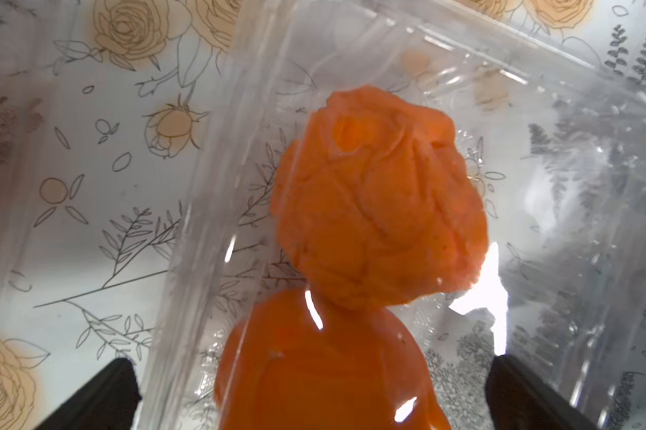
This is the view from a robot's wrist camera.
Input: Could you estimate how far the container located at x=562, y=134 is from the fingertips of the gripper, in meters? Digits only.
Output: 0.157
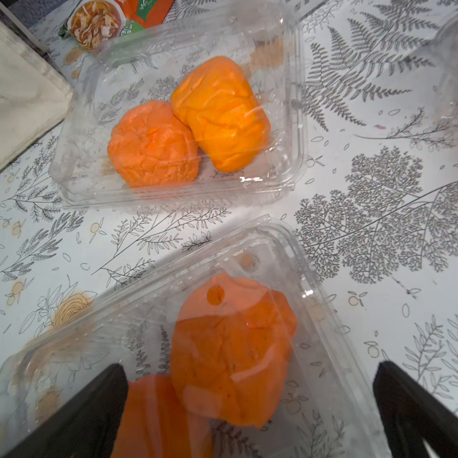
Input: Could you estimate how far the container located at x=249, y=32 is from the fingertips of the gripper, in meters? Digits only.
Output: 0.293
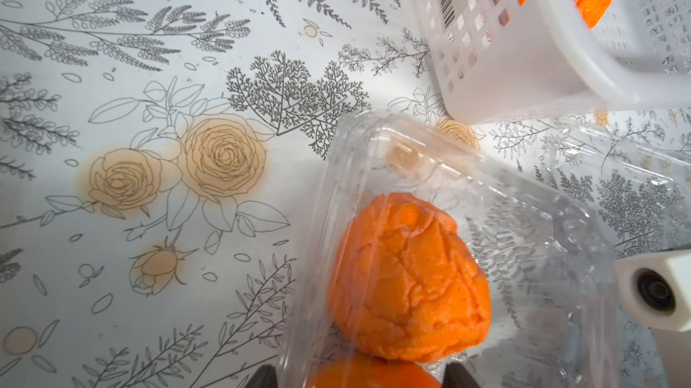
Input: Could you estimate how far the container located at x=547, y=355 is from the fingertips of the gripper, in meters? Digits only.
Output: 0.167
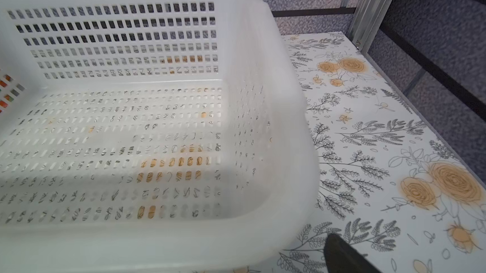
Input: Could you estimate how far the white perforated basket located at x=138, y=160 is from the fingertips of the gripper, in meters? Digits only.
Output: 0.148
